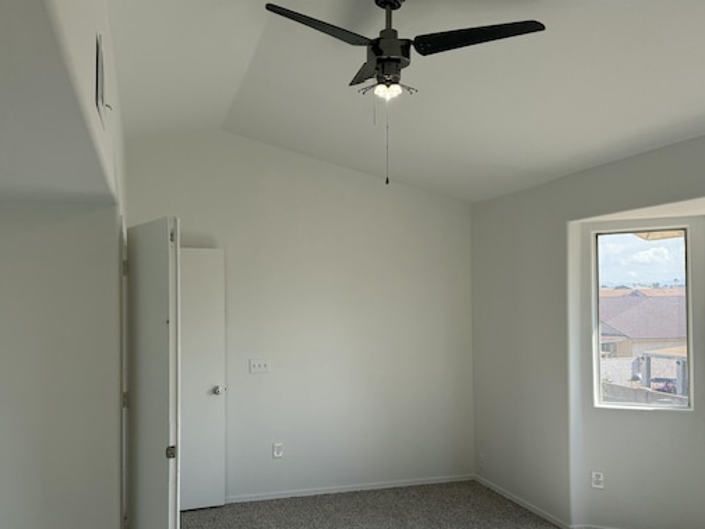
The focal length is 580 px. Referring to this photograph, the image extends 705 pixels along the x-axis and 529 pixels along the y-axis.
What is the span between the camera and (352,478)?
5.16m

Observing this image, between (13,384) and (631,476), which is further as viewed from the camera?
(631,476)

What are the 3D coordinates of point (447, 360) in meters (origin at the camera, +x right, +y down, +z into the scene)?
(0.91, 0.93, 5.53)

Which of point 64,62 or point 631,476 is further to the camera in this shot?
point 631,476

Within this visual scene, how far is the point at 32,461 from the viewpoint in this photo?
9.84 feet

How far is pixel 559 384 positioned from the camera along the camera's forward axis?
4374mm

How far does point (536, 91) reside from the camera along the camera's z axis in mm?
3234

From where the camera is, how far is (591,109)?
330 cm

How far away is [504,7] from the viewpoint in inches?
102

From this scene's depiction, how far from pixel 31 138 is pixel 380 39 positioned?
136 cm

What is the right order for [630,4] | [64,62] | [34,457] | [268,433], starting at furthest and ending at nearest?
[268,433]
[34,457]
[630,4]
[64,62]

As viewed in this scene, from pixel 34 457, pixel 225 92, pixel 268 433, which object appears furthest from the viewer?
pixel 268 433

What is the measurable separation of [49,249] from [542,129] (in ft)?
9.78

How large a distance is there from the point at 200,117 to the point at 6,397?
256cm

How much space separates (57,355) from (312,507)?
254cm

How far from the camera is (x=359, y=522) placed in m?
4.37

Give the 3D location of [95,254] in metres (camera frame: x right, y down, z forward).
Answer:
(-1.43, -0.05, 3.19)

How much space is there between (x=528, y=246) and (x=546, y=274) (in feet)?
1.10

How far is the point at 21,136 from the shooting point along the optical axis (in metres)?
1.91

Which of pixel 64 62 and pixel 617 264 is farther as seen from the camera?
pixel 617 264

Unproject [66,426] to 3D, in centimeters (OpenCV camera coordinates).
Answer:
(-156, 88, 308)

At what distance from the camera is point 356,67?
3.42 m

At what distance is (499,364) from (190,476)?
281 cm
